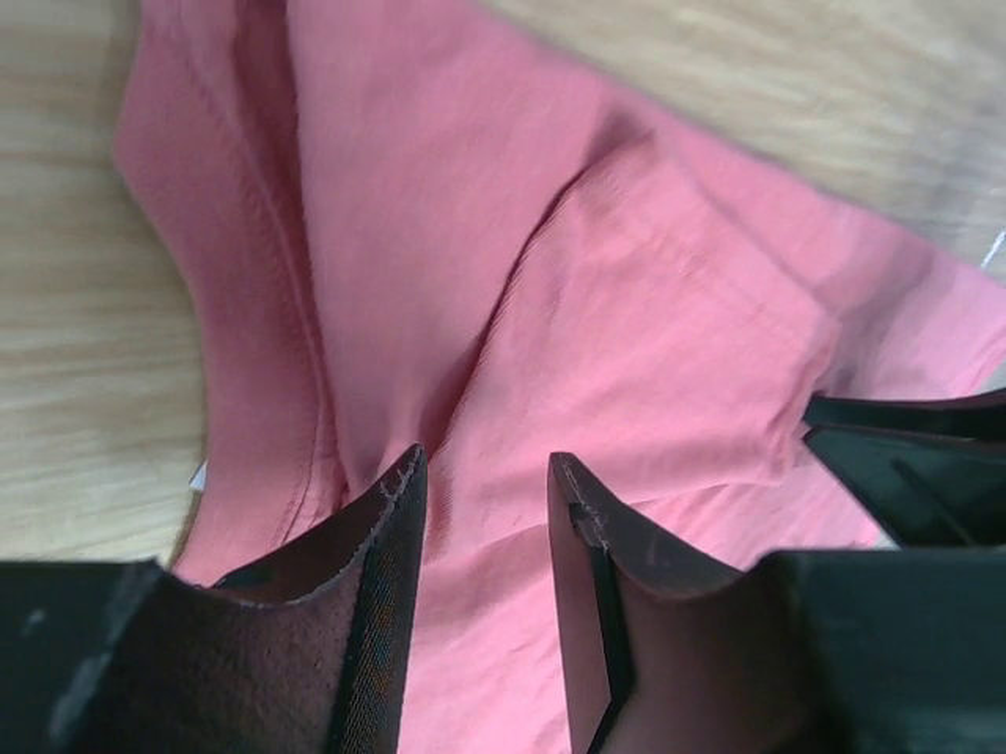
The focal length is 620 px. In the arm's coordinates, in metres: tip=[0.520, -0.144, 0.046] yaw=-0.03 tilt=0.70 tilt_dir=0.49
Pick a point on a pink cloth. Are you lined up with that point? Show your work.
Pink cloth: pixel (445, 239)
Spot straight below the gripper: (437, 410)
Gap right in the image ≈ 0.005 m
Gap up in the image ≈ 0.046 m
Image right, in the arm's axes = (cos(yaw), sin(yaw)) = (cos(-0.03), sin(-0.03)) = (1.000, -0.030)
Image up, in the arm's axes = (-sin(yaw), cos(yaw)) = (0.030, 1.000)
Move = gap right * image right + gap up * image up = 0.005 * (1.000, -0.030) + 0.046 * (0.030, 1.000) = (0.006, 0.046) m
Goal = tip + move = (0.520, -0.144) + (0.006, 0.046) = (0.526, -0.098) m
Distance to move = sqrt(0.006^2 + 0.046^2) = 0.046 m
Lined up (within 0.02 m)? 0.046 >= 0.02, so no
